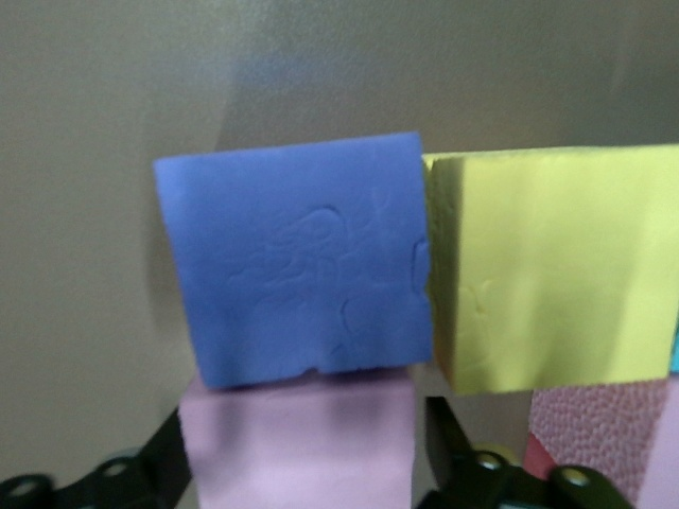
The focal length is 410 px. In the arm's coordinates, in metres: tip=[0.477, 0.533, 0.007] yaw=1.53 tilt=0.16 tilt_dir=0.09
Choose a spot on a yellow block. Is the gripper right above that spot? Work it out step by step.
Yellow block: at (555, 280)
Spot straight below the gripper: (315, 390)
Error right in the picture ~ 0.062 m
Error up in the picture ~ 0.069 m
Picture right, in the arm's axes = (cos(yaw), sin(yaw)) = (cos(1.53), sin(1.53)) = (0.041, 0.999)
Picture up, in the arm's axes = (-sin(yaw), cos(yaw)) = (-0.999, 0.041)
Move = error right * picture right + error up * picture up = 0.062 * (0.041, 0.999) + 0.069 * (-0.999, 0.041) = (-0.066, 0.065) m
Goal = tip + move = (0.477, 0.533) + (-0.066, 0.065) = (0.411, 0.598) m
Length of the move = sqrt((-0.066)**2 + 0.065**2) = 0.093 m
Lined up (within 0.02 m)? 0.093 >= 0.02, so no
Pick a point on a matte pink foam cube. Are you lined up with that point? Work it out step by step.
Matte pink foam cube: at (314, 440)
Spot straight below the gripper: (315, 390)
Error right in the picture ~ 0.003 m
Error up in the picture ~ 0.025 m (as if seen from straight overhead; perspective puts the point's pixel below the landing spot)
Picture right, in the arm's axes = (cos(yaw), sin(yaw)) = (cos(1.53), sin(1.53)) = (0.041, 0.999)
Picture up, in the arm's axes = (-sin(yaw), cos(yaw)) = (-0.999, 0.041)
Move = error right * picture right + error up * picture up = 0.003 * (0.041, 0.999) + 0.025 * (-0.999, 0.041) = (-0.025, 0.004) m
Goal = tip + move = (0.477, 0.533) + (-0.025, 0.004) = (0.452, 0.537) m
Length of the move = sqrt((-0.025)**2 + 0.004**2) = 0.025 m
Lined up (within 0.02 m)? 0.025 >= 0.02, so no
